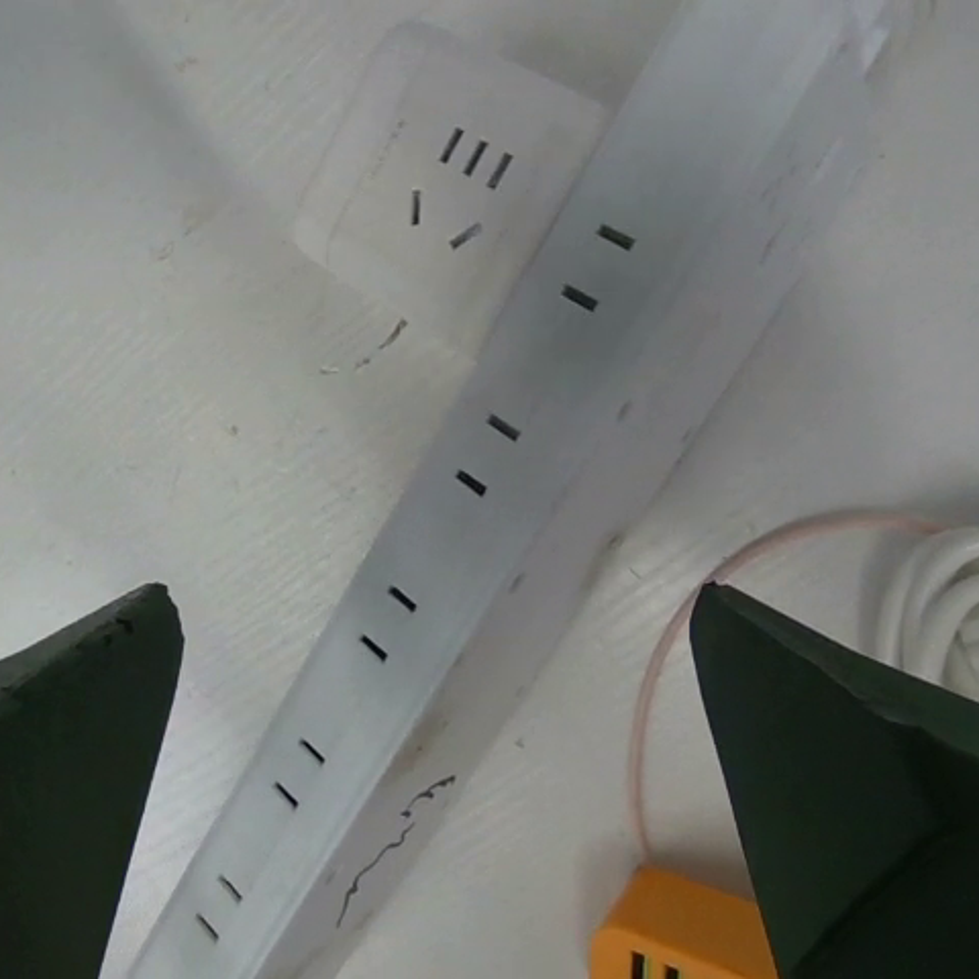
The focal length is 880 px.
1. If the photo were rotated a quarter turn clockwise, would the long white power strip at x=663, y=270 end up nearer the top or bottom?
bottom
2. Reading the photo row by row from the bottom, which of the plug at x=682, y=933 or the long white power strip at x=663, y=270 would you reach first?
the plug
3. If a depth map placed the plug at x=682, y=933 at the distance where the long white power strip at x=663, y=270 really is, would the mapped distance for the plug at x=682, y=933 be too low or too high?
too low
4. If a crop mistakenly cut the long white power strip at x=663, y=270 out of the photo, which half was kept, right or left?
left
